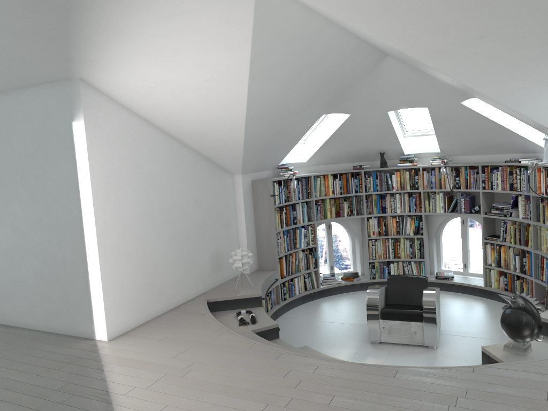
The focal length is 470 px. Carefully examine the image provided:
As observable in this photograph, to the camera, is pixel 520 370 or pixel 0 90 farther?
pixel 0 90

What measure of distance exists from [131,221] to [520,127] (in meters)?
5.06

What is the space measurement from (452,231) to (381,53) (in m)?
25.1

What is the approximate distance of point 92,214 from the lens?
4.66 meters

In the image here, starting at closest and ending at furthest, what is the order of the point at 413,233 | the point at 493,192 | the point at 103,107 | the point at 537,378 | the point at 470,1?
the point at 470,1 < the point at 537,378 < the point at 103,107 < the point at 493,192 < the point at 413,233

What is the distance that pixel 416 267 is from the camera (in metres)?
7.92

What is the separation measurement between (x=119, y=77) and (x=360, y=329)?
4.36 m

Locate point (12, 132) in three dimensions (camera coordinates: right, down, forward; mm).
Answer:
(-2809, -631, 5086)

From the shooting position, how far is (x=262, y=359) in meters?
4.07

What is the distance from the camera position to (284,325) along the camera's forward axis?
22.1 ft

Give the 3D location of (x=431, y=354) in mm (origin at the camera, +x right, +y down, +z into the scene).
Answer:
(1822, 1882, 5485)

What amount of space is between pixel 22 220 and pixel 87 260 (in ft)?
3.34

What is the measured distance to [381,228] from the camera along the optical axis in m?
8.01

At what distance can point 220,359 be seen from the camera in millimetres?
4136

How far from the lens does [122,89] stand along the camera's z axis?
15.4ft

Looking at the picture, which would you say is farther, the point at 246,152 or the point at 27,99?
the point at 246,152

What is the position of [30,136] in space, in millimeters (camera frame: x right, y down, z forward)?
(-2547, -575, 4956)

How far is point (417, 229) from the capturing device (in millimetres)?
7865

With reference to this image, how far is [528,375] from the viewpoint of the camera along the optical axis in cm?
348

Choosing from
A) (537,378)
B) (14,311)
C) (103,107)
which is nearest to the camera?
(537,378)

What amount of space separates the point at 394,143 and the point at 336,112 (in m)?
1.47

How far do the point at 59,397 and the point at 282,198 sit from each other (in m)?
4.28

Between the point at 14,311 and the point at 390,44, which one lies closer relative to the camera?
the point at 390,44
